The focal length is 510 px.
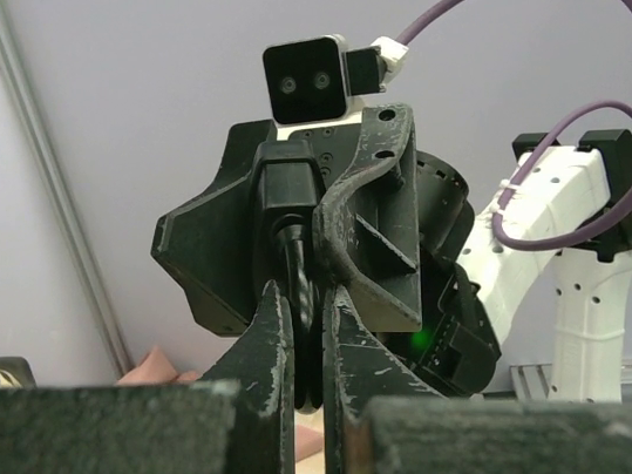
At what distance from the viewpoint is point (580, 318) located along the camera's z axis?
18.37 inches

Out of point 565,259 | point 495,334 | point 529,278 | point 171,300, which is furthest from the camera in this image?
point 171,300

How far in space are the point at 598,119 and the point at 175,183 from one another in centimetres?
63.8

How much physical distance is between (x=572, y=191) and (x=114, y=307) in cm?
85.9

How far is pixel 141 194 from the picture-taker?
0.867 m

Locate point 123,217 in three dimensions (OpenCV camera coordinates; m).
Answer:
(-0.341, -0.034, 0.893)

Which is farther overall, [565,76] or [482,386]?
[565,76]

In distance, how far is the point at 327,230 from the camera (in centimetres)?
12.6

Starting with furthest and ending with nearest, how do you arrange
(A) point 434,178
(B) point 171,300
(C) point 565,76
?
1. (B) point 171,300
2. (C) point 565,76
3. (A) point 434,178

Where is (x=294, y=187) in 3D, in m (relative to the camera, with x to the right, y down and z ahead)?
(-0.006, -0.015, 0.149)

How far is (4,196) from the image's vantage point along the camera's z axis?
791mm

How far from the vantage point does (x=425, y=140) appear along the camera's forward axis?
738 mm

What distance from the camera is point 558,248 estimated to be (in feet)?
1.204

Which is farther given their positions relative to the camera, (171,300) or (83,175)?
(171,300)

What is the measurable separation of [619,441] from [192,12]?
0.806m

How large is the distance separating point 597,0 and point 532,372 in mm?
539

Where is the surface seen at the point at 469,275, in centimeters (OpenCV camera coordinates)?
(10.2, 2.5, 33.7)

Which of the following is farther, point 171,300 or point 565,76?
point 171,300

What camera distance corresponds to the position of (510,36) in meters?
0.666

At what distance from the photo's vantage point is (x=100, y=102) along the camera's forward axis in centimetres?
81.9

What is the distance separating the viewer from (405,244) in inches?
7.26

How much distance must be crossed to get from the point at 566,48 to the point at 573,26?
0.028 meters

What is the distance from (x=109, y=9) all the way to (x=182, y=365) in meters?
0.651
